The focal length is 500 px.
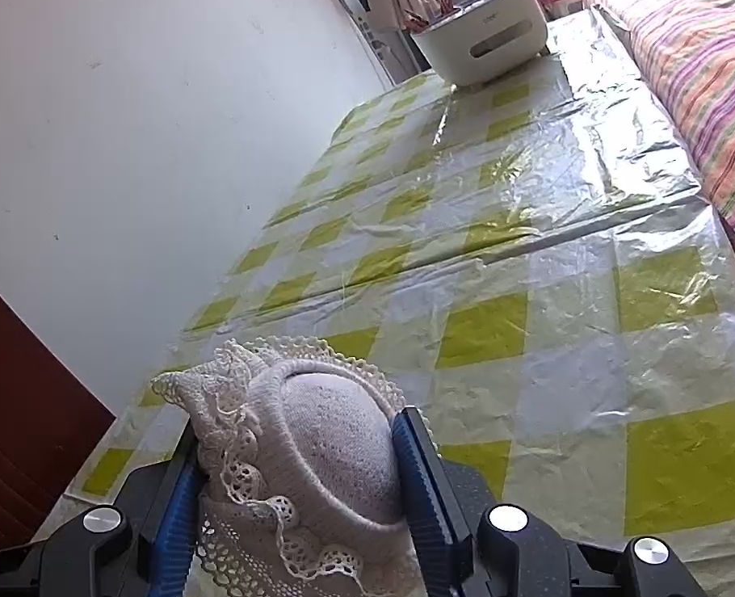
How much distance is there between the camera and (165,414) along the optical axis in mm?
423

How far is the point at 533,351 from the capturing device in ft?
0.854

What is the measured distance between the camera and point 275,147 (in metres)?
1.085

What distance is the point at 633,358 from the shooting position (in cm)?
21.7

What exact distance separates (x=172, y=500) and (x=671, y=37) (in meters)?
0.710

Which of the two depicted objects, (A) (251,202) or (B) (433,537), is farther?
(A) (251,202)

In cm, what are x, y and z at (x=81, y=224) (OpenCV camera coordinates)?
(-43.9, -11.8, 67.1)

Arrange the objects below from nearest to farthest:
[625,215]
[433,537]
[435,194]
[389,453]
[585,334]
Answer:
[433,537], [389,453], [585,334], [625,215], [435,194]

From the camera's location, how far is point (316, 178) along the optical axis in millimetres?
773

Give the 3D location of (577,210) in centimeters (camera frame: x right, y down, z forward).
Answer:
(15.4, -6.3, 33.6)

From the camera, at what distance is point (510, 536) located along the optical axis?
0.233 feet

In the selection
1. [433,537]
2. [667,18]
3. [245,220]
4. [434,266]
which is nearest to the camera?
[433,537]

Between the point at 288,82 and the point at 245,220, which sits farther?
the point at 288,82

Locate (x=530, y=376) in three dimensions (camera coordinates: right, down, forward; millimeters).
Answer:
(85, 40, 248)

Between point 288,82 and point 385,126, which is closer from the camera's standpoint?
point 385,126

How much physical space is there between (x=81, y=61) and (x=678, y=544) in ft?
3.191

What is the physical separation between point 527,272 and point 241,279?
1.253 ft

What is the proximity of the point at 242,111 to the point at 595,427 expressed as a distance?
3.324 feet

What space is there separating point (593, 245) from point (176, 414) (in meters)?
0.363

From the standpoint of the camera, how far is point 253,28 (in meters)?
1.107

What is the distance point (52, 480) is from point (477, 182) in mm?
544

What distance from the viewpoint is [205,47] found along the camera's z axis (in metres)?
0.959

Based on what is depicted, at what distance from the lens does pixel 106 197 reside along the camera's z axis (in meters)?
0.714
